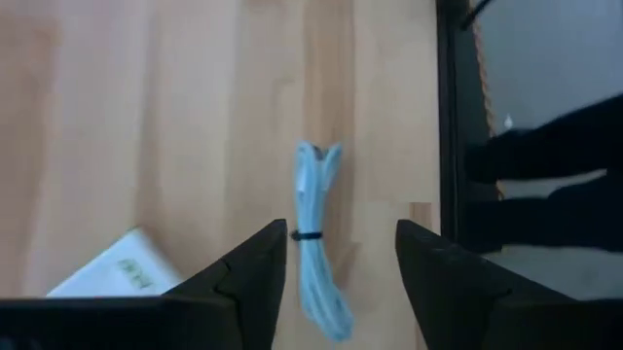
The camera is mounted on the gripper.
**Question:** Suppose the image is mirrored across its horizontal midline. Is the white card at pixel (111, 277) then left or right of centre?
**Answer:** left

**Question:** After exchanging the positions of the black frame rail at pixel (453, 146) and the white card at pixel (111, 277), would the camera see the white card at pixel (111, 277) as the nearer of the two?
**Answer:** no

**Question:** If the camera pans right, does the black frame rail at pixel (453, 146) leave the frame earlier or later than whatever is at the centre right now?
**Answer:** later

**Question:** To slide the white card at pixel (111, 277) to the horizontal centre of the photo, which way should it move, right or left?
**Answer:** right

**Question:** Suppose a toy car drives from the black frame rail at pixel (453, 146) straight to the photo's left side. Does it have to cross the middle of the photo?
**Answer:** yes

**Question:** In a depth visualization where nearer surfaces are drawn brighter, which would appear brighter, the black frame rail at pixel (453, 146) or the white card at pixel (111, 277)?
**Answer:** the white card

